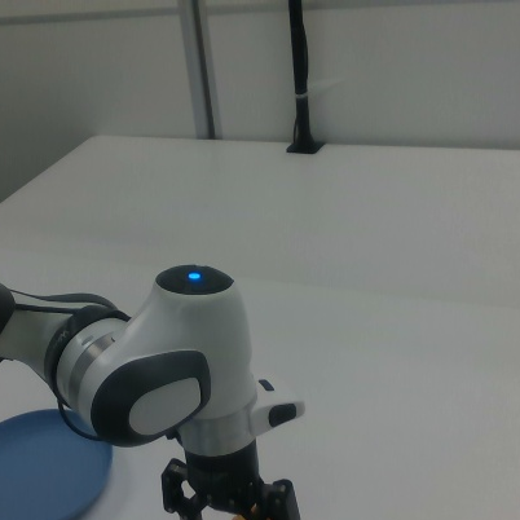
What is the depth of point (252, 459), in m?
0.79
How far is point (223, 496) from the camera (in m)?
0.82
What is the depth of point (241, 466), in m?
0.77
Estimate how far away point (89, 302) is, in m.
0.75
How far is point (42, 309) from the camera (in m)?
0.72
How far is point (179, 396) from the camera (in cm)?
66.8
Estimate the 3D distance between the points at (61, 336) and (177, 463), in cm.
22.9
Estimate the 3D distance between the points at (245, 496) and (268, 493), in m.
0.03
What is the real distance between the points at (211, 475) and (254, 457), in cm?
4.8
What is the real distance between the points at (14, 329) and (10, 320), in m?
0.01
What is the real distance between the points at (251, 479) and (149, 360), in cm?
20.8
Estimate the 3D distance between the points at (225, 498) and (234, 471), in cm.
6.4
